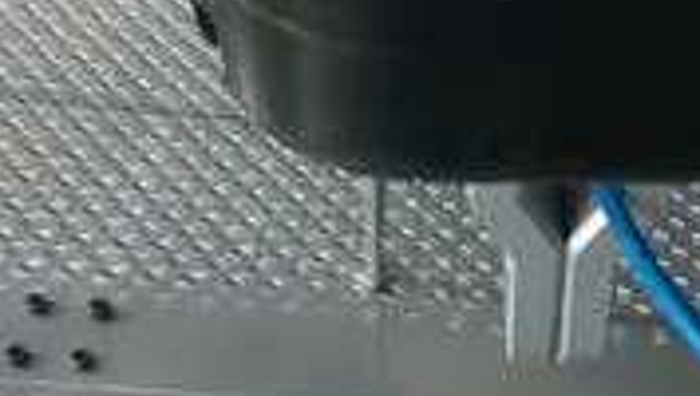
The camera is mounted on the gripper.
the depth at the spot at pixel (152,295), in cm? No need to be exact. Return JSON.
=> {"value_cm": 59}
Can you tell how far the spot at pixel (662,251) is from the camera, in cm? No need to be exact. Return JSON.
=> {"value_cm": 60}
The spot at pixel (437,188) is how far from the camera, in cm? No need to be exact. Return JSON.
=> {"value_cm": 64}
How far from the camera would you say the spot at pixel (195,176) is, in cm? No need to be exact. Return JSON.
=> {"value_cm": 65}
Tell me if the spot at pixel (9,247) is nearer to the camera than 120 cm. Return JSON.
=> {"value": true}
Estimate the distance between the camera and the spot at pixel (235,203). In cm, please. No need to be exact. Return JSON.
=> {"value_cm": 63}
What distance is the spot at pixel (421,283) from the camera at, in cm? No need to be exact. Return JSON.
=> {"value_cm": 59}
